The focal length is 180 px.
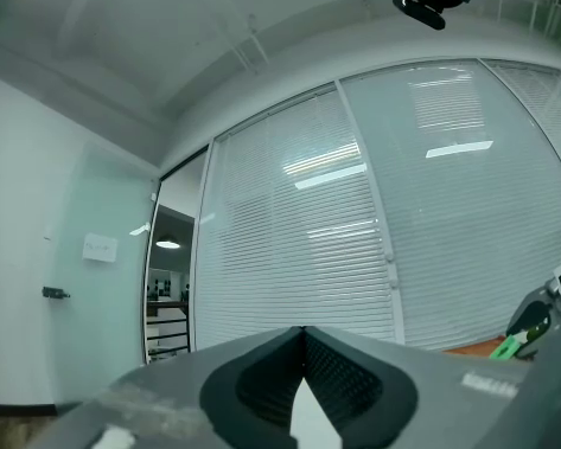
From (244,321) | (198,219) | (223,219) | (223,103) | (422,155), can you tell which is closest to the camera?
(422,155)

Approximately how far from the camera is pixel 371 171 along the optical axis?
70.1 cm

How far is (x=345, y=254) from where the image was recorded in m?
0.674

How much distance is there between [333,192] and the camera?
2.536 feet

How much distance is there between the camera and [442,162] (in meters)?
0.557

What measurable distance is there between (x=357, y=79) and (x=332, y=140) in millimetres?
500

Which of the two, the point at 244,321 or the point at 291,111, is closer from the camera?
the point at 244,321

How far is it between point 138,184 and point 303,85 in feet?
5.600

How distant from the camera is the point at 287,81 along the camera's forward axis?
114.8 centimetres

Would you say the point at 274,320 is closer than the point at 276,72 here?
Yes

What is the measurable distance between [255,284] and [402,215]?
715 mm

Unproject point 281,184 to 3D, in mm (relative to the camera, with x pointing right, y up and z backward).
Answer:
(5, 212, -927)

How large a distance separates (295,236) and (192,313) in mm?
808

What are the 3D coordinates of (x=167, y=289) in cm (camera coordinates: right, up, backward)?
(-368.9, -208.3, -514.8)

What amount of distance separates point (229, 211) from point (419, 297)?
102.5 cm

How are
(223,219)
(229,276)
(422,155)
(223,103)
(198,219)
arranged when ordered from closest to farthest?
(422,155), (229,276), (223,219), (198,219), (223,103)

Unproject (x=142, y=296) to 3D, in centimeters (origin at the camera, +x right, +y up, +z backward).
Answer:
(-128.8, -65.6, -138.1)

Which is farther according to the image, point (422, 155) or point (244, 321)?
point (244, 321)

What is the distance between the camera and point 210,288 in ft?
3.164

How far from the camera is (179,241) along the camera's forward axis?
3048 millimetres

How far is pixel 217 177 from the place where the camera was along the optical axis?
1.219 meters

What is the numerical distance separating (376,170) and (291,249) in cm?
51.6

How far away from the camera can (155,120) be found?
69.75 inches
